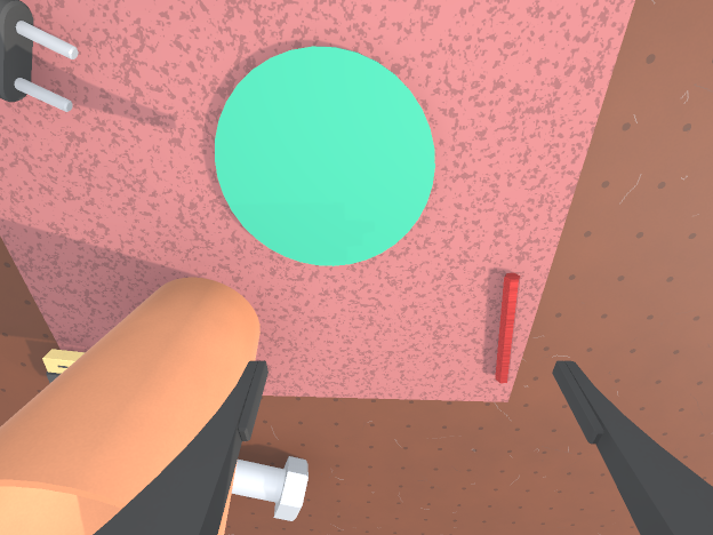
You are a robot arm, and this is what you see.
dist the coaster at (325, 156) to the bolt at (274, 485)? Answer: 0.21 m.
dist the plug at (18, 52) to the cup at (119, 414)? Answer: 0.13 m.
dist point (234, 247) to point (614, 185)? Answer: 0.17 m.
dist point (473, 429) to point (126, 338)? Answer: 0.20 m.
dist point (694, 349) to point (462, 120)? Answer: 0.18 m.
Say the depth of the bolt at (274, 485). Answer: 0.24 m.
